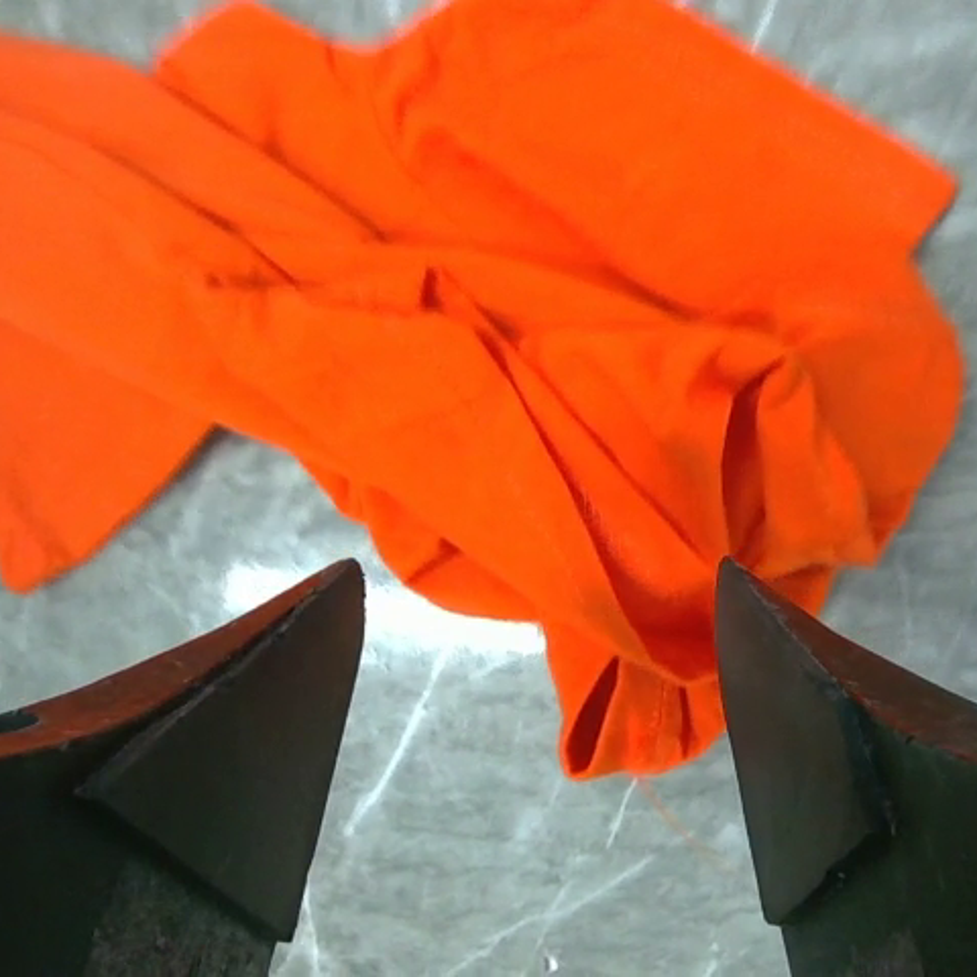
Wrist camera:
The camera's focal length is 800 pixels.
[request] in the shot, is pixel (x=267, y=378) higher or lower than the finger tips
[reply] Higher.
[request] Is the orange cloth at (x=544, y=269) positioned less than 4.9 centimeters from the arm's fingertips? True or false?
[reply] False.
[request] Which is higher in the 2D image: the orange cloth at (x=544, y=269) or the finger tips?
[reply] The orange cloth at (x=544, y=269).
